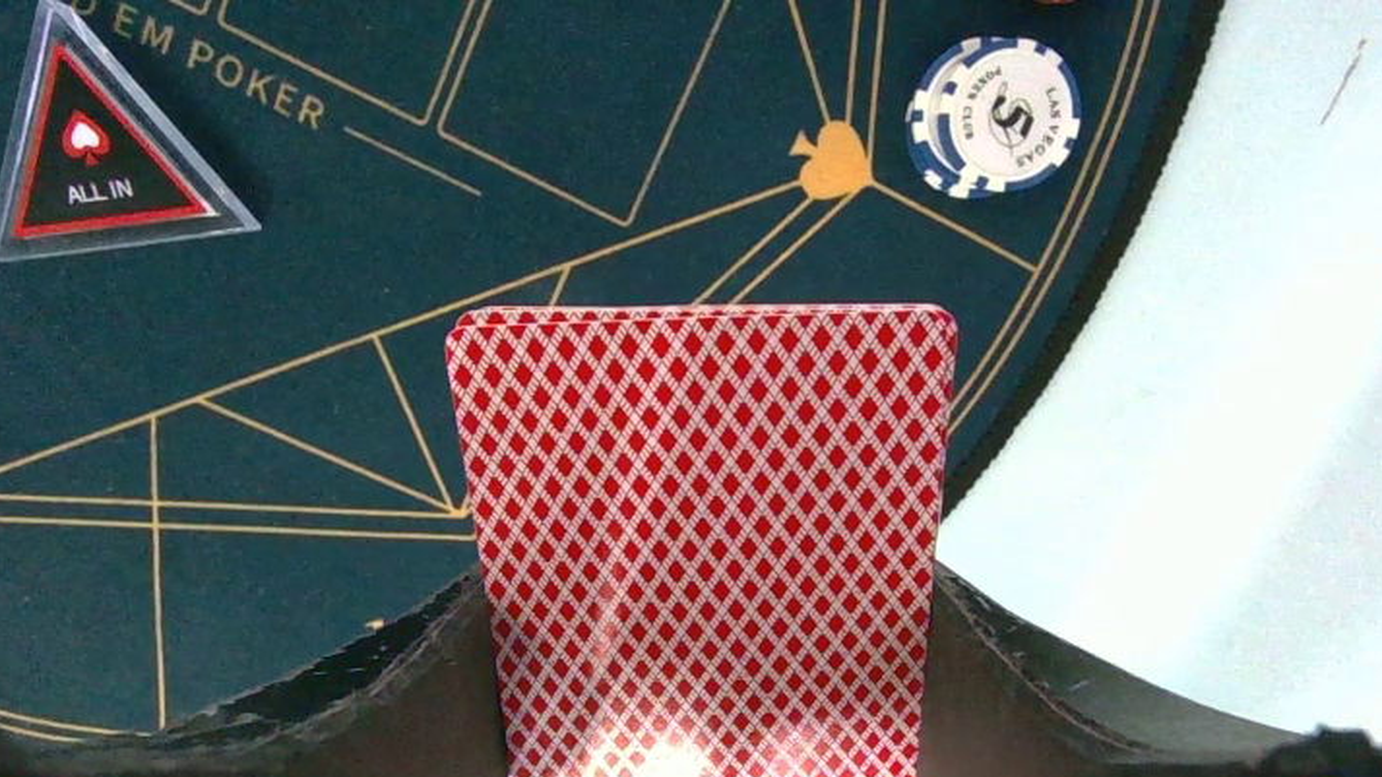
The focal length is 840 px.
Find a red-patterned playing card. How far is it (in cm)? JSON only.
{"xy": [704, 446], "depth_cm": 10.7}
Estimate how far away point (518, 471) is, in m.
0.11
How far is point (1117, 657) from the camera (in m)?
0.29
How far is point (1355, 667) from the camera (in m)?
0.30
